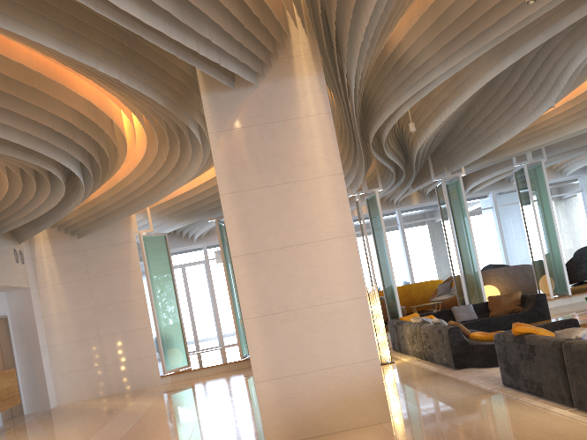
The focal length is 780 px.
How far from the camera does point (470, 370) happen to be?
32.7 feet

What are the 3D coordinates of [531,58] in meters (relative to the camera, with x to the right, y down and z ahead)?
(3.10, -2.10, 10.24)

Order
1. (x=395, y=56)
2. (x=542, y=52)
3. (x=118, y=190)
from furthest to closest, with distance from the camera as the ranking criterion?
(x=118, y=190) > (x=542, y=52) > (x=395, y=56)

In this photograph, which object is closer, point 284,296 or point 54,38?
point 54,38

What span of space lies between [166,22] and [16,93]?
2.29 meters

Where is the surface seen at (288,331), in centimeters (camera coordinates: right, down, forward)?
(-5, 109, 764)

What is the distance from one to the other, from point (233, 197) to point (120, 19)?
2.51 meters

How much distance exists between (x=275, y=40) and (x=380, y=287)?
1786 cm

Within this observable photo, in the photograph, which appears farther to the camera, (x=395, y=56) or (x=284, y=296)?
(x=395, y=56)

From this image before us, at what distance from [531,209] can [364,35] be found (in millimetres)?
11797

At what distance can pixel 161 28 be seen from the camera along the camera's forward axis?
19.4 feet

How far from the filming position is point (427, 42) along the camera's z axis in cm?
839

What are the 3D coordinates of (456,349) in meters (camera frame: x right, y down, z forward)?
(2.16, 1.72, 10.26)

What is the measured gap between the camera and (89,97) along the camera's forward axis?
8732 mm

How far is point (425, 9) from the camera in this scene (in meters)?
7.83

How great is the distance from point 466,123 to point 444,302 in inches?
285

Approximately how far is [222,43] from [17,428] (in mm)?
9571

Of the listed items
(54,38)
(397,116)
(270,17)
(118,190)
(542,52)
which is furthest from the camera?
(118,190)

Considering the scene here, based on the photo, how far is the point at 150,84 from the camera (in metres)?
7.44

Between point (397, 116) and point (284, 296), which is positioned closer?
point (284, 296)

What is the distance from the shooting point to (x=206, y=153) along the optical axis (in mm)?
11408

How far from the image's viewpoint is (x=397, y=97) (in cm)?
985

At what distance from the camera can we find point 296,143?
309 inches
